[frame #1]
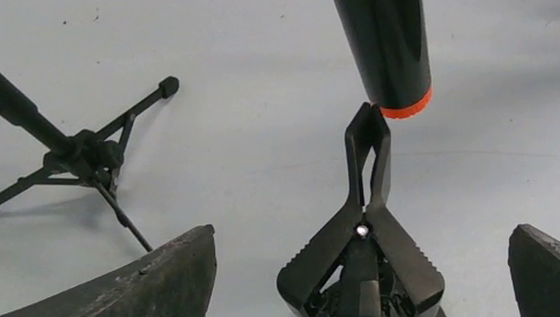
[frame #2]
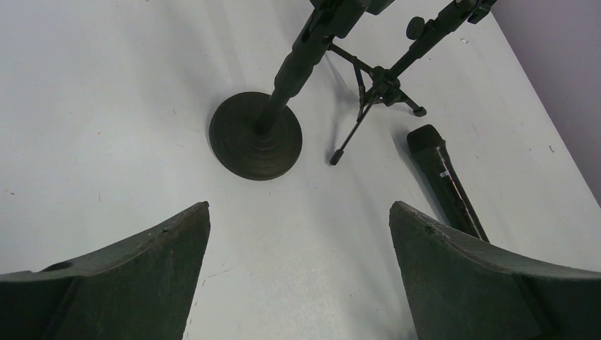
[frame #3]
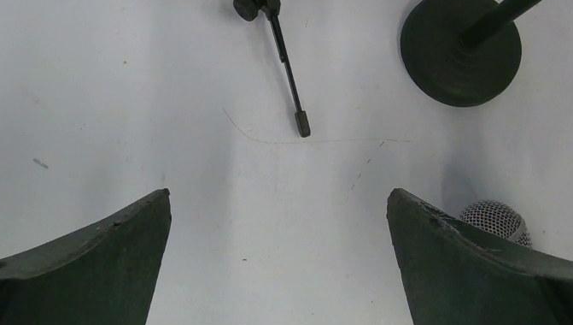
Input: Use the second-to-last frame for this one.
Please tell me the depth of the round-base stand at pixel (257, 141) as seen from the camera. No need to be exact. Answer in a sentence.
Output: I'd estimate 35 cm.
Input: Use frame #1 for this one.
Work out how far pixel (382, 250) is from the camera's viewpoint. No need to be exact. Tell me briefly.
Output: Approximately 15 cm.
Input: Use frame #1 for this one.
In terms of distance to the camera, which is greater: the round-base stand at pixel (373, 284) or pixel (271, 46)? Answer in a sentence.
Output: Pixel (271, 46) is the more distant one.
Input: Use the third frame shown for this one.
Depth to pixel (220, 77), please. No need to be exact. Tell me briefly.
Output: Close to 31 cm.
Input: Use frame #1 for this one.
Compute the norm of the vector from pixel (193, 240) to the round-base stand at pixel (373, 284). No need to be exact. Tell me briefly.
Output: About 6 cm, straight-line.
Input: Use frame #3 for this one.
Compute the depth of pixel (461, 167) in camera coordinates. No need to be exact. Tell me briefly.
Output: About 32 cm.
